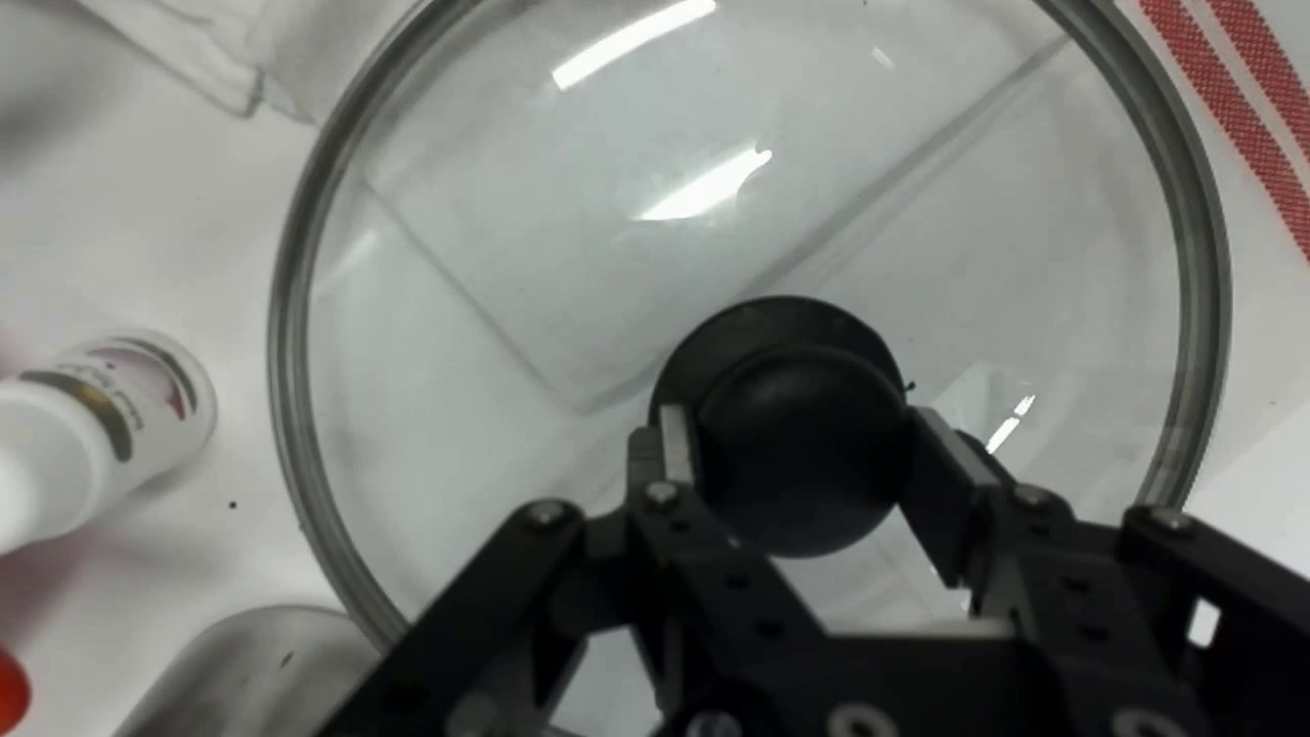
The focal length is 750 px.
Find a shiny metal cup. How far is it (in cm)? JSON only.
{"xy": [245, 675], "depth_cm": 22.1}
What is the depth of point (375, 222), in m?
0.217
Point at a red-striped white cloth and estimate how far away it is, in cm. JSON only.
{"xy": [1242, 143], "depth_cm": 22.5}
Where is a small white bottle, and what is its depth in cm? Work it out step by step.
Position in the image: (91, 431)
Opposite edges: (53, 359), (120, 501)
Span in the image = sqrt((120 - 53)^2 + (501 - 359)^2) = 157 px
True span ≈ 3.9 cm
Distance from the camera = focal length * true span / span in the image = 750 * 3.9 / 157 = 18.6 cm
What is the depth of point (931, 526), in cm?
14.9
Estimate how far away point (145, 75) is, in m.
0.207
